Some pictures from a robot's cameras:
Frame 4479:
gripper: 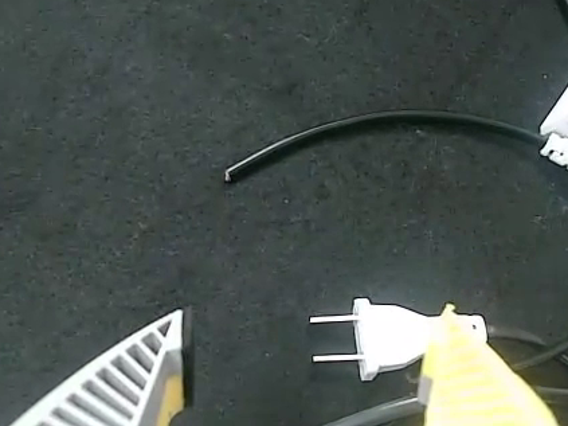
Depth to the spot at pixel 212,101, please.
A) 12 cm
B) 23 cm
B
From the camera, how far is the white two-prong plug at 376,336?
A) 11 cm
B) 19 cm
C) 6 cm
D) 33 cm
B
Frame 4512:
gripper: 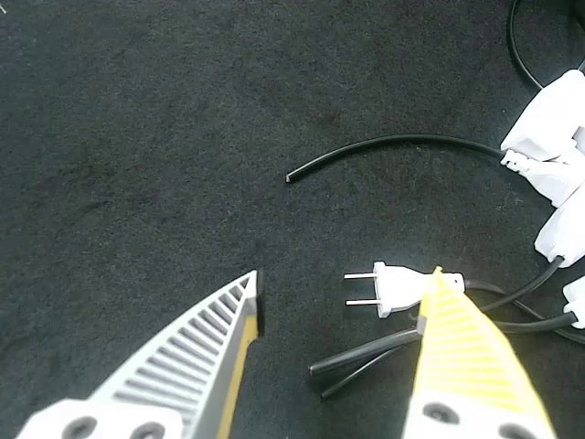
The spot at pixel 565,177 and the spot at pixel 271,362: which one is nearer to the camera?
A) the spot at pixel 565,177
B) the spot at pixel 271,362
B
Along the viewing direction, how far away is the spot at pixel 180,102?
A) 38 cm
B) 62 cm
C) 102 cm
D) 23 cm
D
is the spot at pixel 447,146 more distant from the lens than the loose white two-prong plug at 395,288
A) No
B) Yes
B
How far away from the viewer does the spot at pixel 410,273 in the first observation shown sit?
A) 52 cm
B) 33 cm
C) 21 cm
C
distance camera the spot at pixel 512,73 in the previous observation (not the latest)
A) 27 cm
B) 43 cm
A
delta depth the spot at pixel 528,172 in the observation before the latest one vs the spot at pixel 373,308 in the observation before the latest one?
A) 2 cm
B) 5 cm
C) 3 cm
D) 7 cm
B
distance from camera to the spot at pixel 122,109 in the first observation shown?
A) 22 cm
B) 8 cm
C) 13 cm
A
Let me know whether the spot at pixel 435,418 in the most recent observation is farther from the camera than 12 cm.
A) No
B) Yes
A
